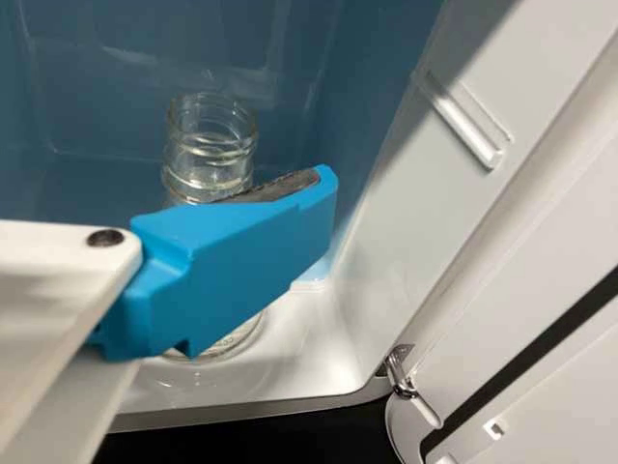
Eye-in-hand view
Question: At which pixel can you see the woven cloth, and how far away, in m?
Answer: I don't see any woven cloth in this image.

Question: Pixel [397, 160] is how far from the camera, in m? No need to be exact.
Answer: ~0.21m.

Question: Point to a shiny metal hinge, then give the depth in m.
Answer: [399, 374], 0.22m

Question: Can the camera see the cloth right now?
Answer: No.

